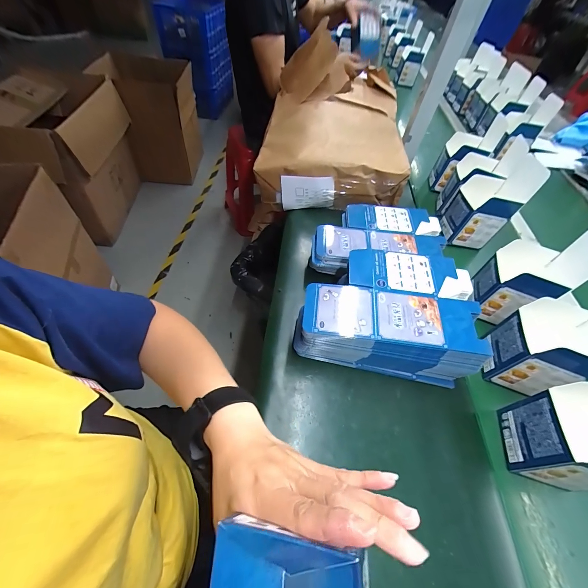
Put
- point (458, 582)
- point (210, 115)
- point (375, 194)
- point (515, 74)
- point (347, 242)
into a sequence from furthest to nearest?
point (210, 115) → point (515, 74) → point (375, 194) → point (347, 242) → point (458, 582)

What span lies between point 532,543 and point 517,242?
411 millimetres

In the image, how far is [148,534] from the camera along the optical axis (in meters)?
0.247

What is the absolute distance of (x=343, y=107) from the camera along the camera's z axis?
28.46 inches

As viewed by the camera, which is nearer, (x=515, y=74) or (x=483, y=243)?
(x=483, y=243)

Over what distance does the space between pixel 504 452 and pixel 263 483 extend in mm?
363

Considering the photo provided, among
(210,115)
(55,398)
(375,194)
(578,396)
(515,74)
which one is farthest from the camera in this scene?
(210,115)

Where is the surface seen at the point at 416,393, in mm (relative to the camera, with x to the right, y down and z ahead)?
(181, 148, 408)

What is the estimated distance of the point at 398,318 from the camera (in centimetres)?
36.8

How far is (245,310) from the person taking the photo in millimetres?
1239

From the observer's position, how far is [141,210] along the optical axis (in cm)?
157.5

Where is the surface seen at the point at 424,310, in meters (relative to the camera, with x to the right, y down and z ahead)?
(0.177, 0.023, 0.375)

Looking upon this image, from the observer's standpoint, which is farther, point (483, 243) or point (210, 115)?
point (210, 115)

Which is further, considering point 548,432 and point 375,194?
point 375,194

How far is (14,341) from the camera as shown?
0.183 metres

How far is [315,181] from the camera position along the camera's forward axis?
581 millimetres

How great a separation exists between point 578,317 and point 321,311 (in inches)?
14.14

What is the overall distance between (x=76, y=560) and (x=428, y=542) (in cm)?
33.8

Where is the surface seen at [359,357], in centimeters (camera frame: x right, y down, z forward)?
(9.4, 9.2, 39.6)

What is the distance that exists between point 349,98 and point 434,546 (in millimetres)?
913

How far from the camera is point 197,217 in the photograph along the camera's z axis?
1.637 m

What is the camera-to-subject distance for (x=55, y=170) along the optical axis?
3.553ft

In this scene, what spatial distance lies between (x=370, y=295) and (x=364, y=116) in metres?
0.553
